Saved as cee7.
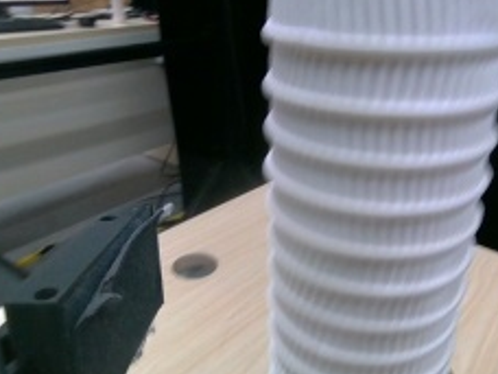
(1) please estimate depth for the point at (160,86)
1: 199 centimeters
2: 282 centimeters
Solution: 1
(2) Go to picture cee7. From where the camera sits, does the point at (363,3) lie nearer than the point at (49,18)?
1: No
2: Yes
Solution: 2
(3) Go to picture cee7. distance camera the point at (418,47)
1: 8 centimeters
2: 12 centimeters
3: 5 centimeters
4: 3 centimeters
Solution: 2
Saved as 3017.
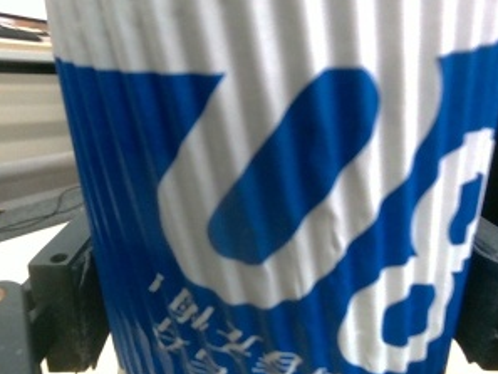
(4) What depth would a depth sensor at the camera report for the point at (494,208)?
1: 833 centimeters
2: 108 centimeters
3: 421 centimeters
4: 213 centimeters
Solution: 2
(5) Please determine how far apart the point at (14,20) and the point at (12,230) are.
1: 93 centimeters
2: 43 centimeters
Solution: 1
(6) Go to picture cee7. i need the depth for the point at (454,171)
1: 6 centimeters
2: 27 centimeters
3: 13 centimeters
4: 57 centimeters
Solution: 3
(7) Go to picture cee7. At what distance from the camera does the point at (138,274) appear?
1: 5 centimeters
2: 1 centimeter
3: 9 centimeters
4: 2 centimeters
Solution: 3
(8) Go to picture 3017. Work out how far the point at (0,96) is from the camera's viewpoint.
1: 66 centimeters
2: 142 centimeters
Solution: 2
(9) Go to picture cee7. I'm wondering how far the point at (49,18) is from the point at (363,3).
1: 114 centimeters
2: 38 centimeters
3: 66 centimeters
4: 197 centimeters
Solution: 4
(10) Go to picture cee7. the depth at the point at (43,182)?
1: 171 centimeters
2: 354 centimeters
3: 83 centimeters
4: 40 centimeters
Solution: 1
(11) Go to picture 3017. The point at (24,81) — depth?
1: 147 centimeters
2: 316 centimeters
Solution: 1
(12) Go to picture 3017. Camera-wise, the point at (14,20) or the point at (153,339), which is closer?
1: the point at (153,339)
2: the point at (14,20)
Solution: 1
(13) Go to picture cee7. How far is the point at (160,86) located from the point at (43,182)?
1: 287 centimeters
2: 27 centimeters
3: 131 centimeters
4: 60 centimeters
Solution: 4
